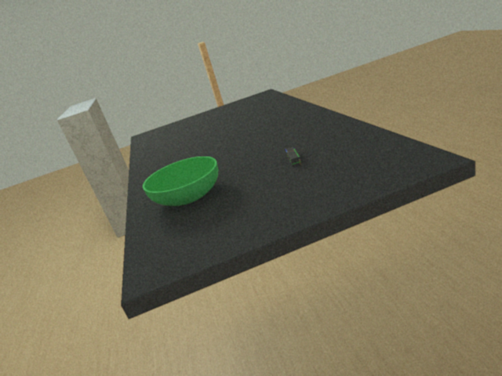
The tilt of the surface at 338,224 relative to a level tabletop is 90 degrees.
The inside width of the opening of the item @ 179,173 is 145mm.
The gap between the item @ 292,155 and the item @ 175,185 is 145mm.
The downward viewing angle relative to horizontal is 25 degrees.
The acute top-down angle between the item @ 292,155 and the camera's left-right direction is 84 degrees.
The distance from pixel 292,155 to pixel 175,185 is 255mm.
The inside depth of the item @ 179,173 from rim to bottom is 52mm.
